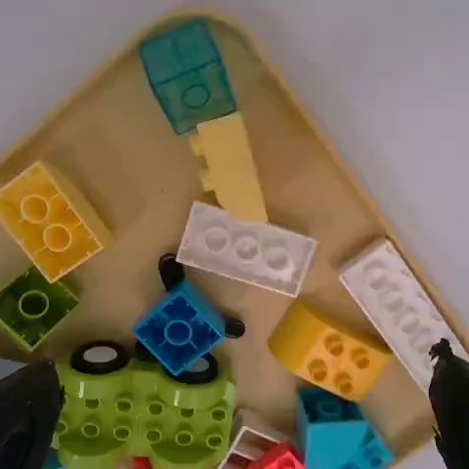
Q1. How far forward of the tool tip is the curved orange-yellow block located at [329, 350], along the tool axis (centimetres)?
A1. ~8.3 cm.

Q2. How far forward of the tool tip is the teal block located at [189, 73], along the tool axis (centimetres)?
A2. ~10.6 cm.

Q3. How far forward of the tool tip is the yellow block located at [52, 220], along the tool axis (centimetres)?
A3. ~9.3 cm.

Q4. Determine the lateral and vertical displacement of the end effector required to align it with the yellow block located at [52, 220] in the gripper's frame. I need it in centimetres.
A4. Left 9.0 cm, up 0.2 cm.

